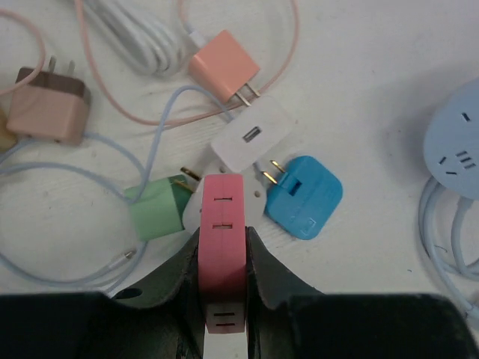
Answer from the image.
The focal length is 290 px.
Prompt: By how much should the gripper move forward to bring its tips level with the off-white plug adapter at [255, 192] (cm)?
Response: 7.4

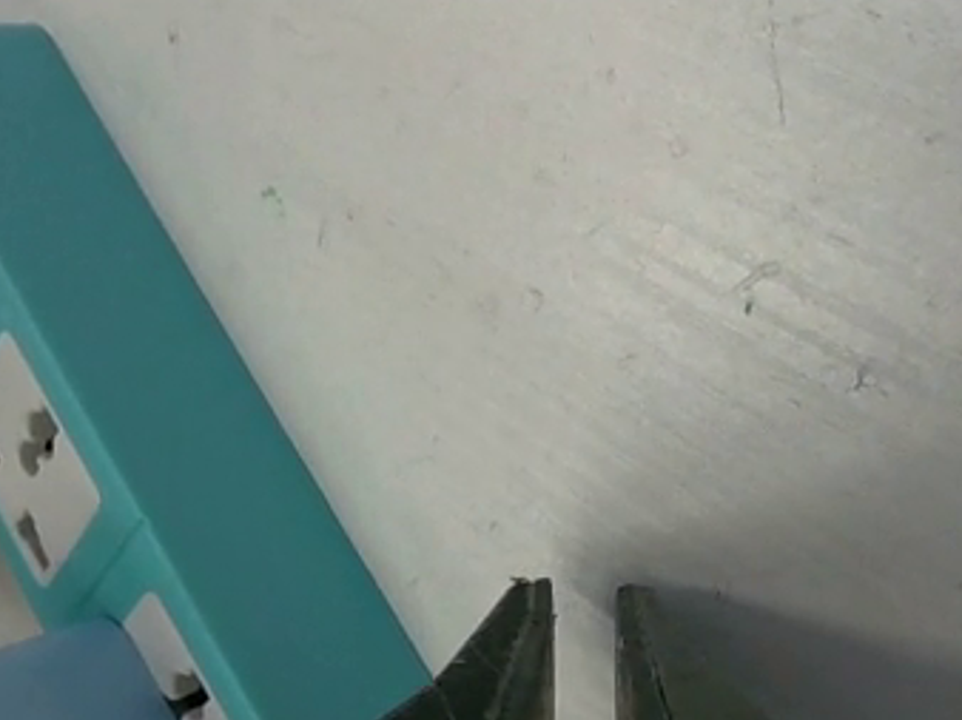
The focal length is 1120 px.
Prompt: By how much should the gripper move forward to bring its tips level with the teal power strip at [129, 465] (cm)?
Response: 2.9

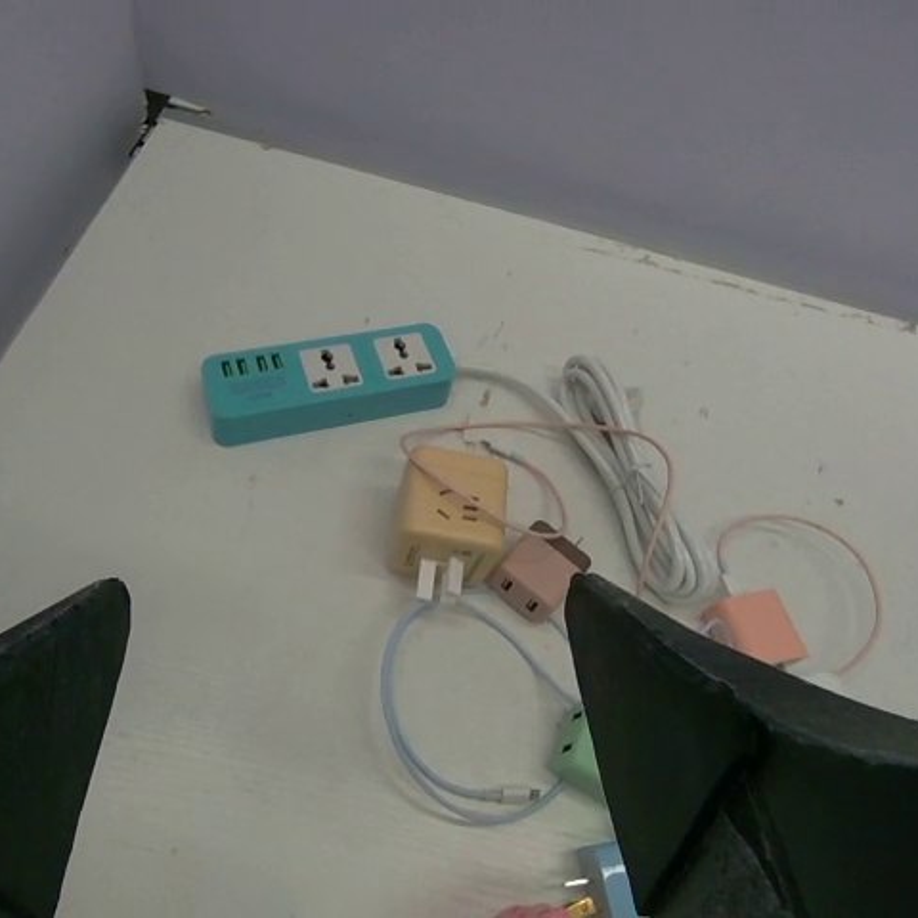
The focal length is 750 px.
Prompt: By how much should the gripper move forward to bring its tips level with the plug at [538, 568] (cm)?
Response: 15.4

